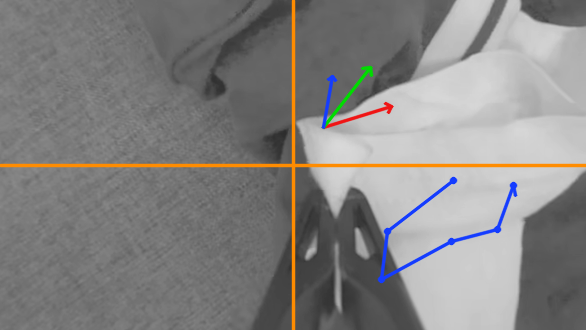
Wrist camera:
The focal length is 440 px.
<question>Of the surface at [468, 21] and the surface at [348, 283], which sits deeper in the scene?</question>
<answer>the surface at [468, 21]</answer>
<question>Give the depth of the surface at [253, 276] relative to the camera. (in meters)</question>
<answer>0.142 m</answer>
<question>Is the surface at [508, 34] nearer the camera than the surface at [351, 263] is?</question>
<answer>nope</answer>
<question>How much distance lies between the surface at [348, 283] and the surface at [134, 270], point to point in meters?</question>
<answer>0.088 m</answer>
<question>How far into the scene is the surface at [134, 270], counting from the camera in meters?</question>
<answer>0.142 m</answer>
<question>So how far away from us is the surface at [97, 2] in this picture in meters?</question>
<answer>0.139 m</answer>
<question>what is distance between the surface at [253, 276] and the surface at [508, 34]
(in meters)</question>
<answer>0.104 m</answer>
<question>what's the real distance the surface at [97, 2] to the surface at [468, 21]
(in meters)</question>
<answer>0.112 m</answer>
